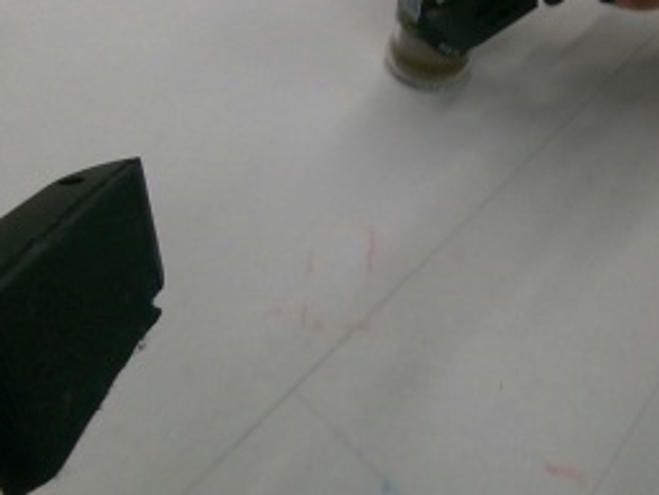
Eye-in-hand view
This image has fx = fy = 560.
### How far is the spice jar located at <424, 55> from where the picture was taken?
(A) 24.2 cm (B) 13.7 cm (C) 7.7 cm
A

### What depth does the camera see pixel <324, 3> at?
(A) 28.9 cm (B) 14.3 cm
A

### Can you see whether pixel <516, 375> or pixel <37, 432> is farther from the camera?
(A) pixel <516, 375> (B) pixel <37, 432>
A

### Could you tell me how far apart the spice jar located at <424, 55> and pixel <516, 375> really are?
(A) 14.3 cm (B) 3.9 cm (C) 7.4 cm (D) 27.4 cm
A

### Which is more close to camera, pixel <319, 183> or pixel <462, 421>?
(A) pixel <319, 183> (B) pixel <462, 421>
B

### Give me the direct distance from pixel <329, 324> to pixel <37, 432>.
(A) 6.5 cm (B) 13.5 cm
B

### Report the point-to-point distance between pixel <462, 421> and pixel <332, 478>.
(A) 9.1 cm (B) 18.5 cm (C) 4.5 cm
C

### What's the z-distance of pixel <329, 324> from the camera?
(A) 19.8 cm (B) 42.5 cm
A

